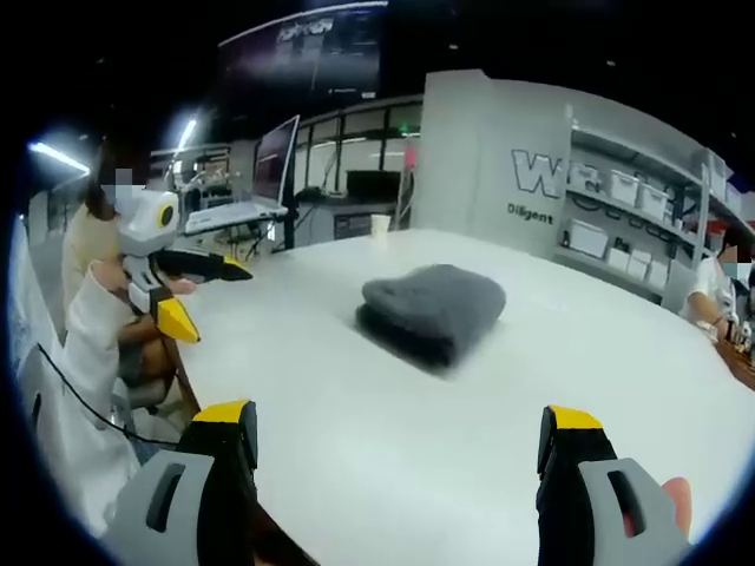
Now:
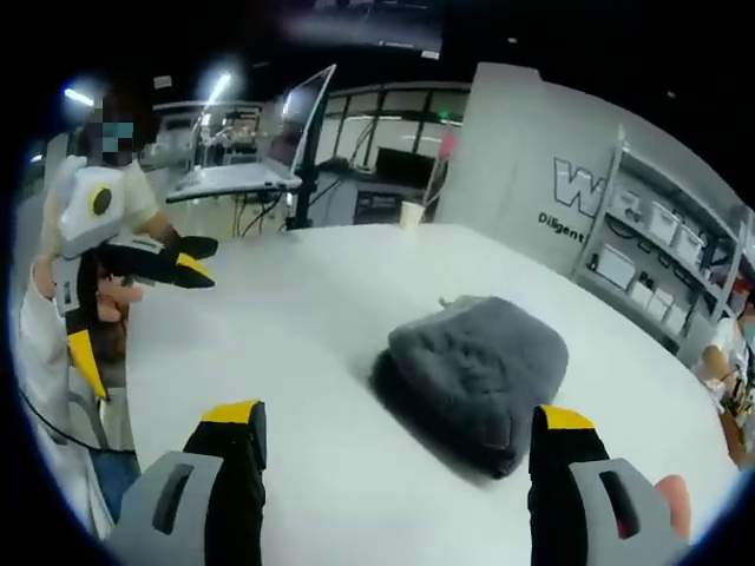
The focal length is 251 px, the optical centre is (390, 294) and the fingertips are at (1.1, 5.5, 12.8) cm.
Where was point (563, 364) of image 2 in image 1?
[499, 297]
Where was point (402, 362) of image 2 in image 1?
[372, 302]
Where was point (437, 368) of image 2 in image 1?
[396, 301]
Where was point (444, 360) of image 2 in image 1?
[402, 297]
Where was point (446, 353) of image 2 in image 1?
[403, 294]
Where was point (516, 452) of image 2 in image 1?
[454, 339]
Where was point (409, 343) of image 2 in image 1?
[374, 289]
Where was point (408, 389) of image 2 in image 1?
[380, 320]
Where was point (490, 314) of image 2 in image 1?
[436, 272]
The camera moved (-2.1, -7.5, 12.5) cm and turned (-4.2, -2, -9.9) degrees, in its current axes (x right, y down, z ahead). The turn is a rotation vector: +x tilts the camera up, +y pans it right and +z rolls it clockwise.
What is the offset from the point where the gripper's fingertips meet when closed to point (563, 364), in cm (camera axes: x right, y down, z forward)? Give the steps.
In image 1: (499, 297)
Lens distortion: too large to triangulate
Depth ~ 23.0 cm
Right of the camera ~ 19.9 cm
Down from the camera ~ 8.1 cm
From the fingertips = (right, down, depth) - fingertips = (19.9, 8.1, 23.0) - (1.1, 5.5, 12.8) = (18.8, 2.6, 10.2) cm
Would the fingertips close on that exact spot? no
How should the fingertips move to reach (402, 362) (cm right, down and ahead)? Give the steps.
In image 1: (372, 302)
Lens distortion: small
Corrected for the turn = (372, 302) rotated by (4.2, 2, 9.9) degrees = (381, 281)
Disparity in y = 281 - 362 = -81 px
Pixels from centre = 281 - 294 = -13 px
Depth = (focal length * move down - pixels from centre * move ahead) / disparity = (251 * (-7.5) - (-13) * 12.5) / (-81) = (-1882.5 - (-162.5)) / (-81) = -1720 / (-81) = 21.2 cm
Right of the camera ~ 1.0 cm
Down from the camera ~ 5.9 cm
From the fingertips = (right, down, depth) - fingertips = (1.0, 5.9, 21.2) - (1.1, 5.5, 12.8) = (-0.1, 0.4, 8.4) cm
Would the fingertips close on that exact spot? no
